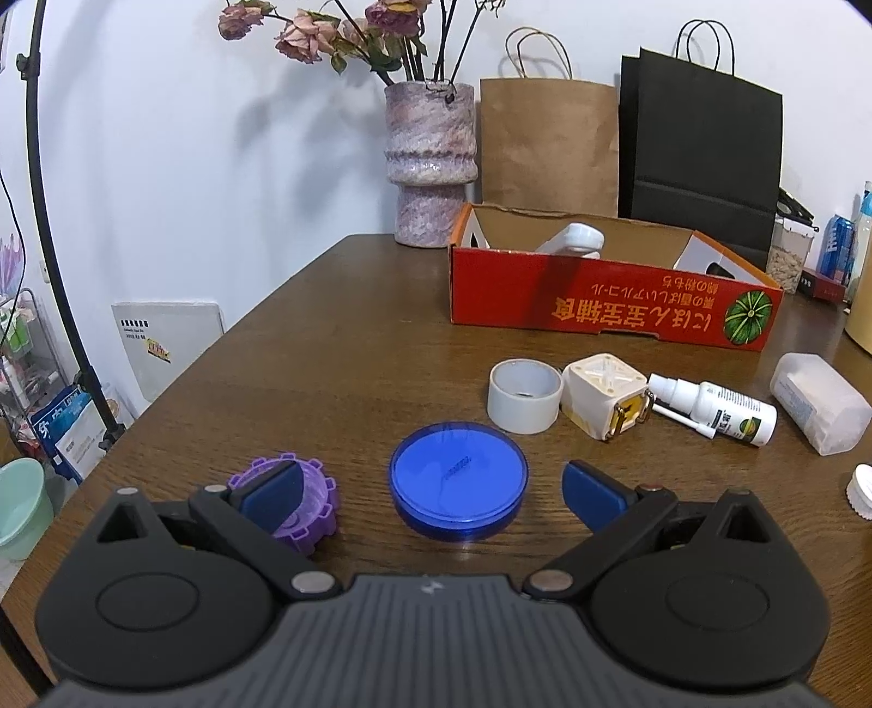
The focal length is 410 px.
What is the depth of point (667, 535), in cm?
8.0
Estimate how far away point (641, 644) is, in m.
0.041
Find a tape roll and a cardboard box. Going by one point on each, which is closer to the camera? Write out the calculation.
Tape roll: at (522, 407), depth ~ 22.0 cm
Cardboard box: at (652, 284), depth ~ 29.9 cm
Compare the depths: 22.0 < 29.9
Closer to the camera: tape roll
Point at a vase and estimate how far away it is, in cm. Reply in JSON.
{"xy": [431, 116], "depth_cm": 45.2}
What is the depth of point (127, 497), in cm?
7.5
